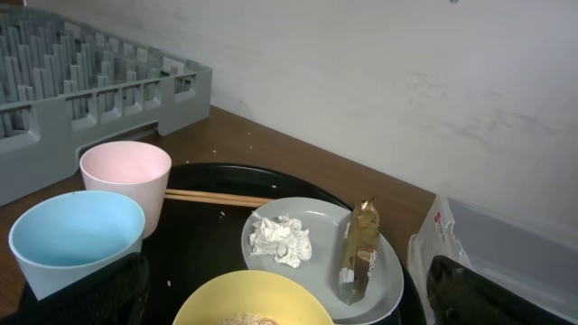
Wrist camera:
Operator: To centre the light-blue cup located at [81, 229] in the photo, should the camera be panned left or right?
Robot: left
Operator: A person stands in front of the camera, facing it. Which of their hands, left or right, is nearer to the pink cup located at [125, 166]?
Robot: right
Operator: Which side of the pink cup located at [125, 166] do I nudge, right or left, so it ends up farther from the middle of the image?
Robot: right
Operator: Would taping a card over the left half of the image leave the light-blue cup located at [81, 229] mostly uncovered?
Robot: no
